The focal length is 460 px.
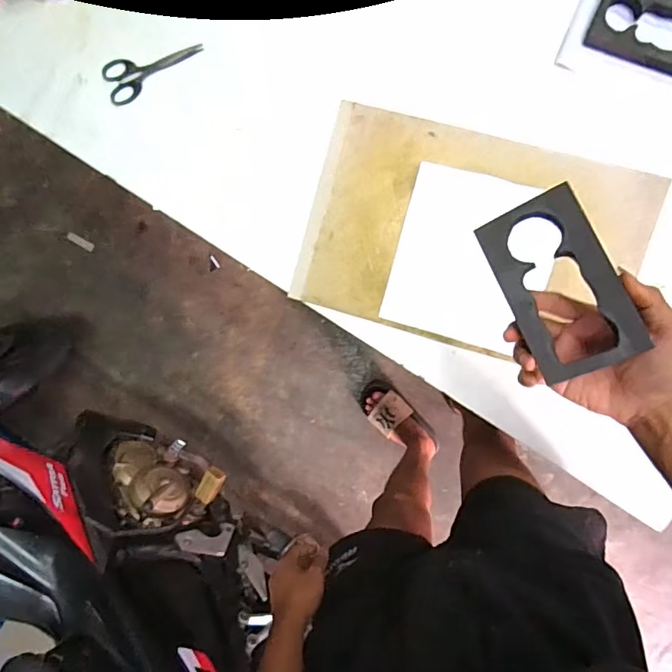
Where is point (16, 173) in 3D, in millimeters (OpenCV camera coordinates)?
(-1066, -543, 1547)

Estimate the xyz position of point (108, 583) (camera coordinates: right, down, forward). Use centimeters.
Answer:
(-44.8, 48.7, 91.2)

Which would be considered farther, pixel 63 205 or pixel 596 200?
pixel 63 205

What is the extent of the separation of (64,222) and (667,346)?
61.04 inches

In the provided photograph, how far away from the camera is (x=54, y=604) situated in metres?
0.87

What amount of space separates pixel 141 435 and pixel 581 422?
39.89 inches

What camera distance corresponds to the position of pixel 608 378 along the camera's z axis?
398 millimetres

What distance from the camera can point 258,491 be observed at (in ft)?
4.72

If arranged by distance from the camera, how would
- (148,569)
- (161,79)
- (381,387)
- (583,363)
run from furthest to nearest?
(381,387), (148,569), (161,79), (583,363)

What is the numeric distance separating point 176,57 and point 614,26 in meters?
0.60

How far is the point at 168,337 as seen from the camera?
139.8cm

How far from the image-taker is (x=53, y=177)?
1.40 m

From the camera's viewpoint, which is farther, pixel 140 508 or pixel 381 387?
pixel 381 387

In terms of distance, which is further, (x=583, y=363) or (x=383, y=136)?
(x=383, y=136)

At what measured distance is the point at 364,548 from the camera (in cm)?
69.7

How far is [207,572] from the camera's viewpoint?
1.05 m

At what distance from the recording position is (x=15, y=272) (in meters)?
1.40

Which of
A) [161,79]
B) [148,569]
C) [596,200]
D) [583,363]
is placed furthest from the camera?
[148,569]

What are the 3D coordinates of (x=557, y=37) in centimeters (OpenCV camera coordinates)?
(29.4, -39.6, 61.5)

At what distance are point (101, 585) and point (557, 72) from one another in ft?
3.83

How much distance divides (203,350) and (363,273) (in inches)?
34.01

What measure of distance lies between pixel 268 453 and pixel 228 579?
39.2 cm

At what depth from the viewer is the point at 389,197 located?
2.138ft
